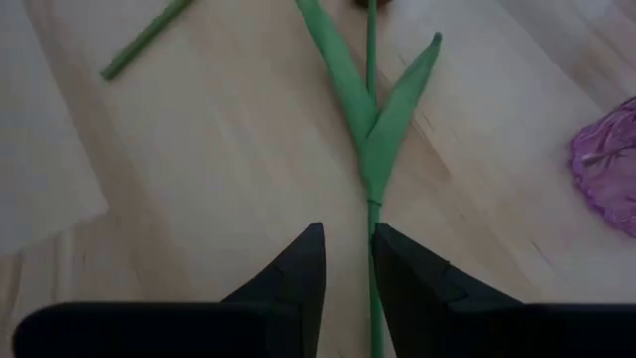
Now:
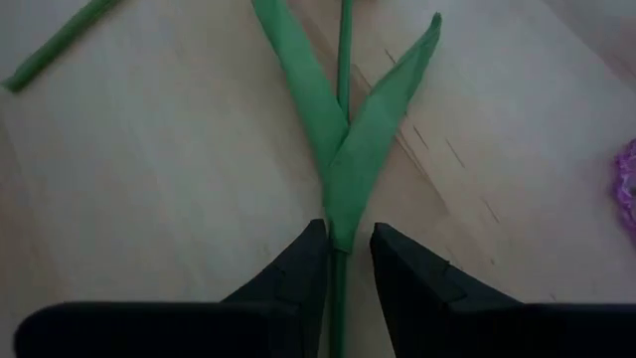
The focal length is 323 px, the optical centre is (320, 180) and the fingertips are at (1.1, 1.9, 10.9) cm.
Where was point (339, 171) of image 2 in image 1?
[371, 146]
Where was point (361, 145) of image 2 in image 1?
[387, 127]
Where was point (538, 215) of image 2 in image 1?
[517, 182]
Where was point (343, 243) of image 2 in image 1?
[375, 196]
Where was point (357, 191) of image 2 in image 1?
[385, 159]
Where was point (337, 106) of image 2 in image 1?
[367, 95]
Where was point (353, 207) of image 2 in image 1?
[383, 171]
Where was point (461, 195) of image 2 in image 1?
[460, 165]
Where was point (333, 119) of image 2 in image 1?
[366, 105]
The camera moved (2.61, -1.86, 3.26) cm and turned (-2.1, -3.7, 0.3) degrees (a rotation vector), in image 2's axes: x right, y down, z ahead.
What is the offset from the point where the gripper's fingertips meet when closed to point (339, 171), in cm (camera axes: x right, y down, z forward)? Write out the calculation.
In image 1: (371, 146)
Lens distortion: small
Corrected for the turn = (371, 146) rotated by (2.1, 3.7, -0.3) degrees = (393, 133)
Parallax in x = 393 − 339 = 54 px
Pixels from centre = 393 − 320 = 73 px
Depth = (focal length × move right − pixels from centre × move ahead) ÷ parallax = (323 × 2.61 − 73 × 3.26) ÷ 54 = (843.03 − 237.98) ÷ 54 = 605.05 ÷ 54 = 11.2 cm
Right of the camera = (x − centre x) × depth ÷ focal length = (339 − 320) × 11.2 ÷ 323 = 0.7 cm
Down from the camera = (y − centre y) × depth ÷ focal length = (171 − 180) × 11.2 ÷ 323 = -0.3 cm
From the fingertips = (right, down, depth) − fingertips = (0.7, -0.3, 11.2) − (1.1, 1.9, 10.9) = (-0.4, -2.2, 0.3) cm
Is that point where the fingertips would close? no
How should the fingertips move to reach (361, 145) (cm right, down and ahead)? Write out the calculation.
In image 1: (387, 127)
Lens distortion: small
Corrected for the turn = (387, 127) rotated by (2.1, 3.7, -0.3) degrees = (409, 113)
Parallax in x = 409 − 361 = 48 px
Pixels from centre = 409 − 320 = 89 px
Depth = (focal length × move right − pixels from centre × move ahead) ÷ parallax = (323 × 2.61 − 89 × 3.26) ÷ 48 = (843.03 − 290.14) ÷ 48 = 552.89 ÷ 48 = 11.5 cm
Right of the camera = (x − centre x) × depth ÷ focal length = (361 − 320) × 11.5 ÷ 323 = 1.5 cm
Down from the camera = (y − centre y) × depth ÷ focal length = (145 − 180) × 11.5 ÷ 323 = -1.2 cm
From the fingertips = (right, down, depth) − fingertips = (1.5, -1.2, 11.5) − (1.1, 1.9, 10.9) = (0.4, -3.1, 0.6) cm
Is that point where the fingertips would close? no
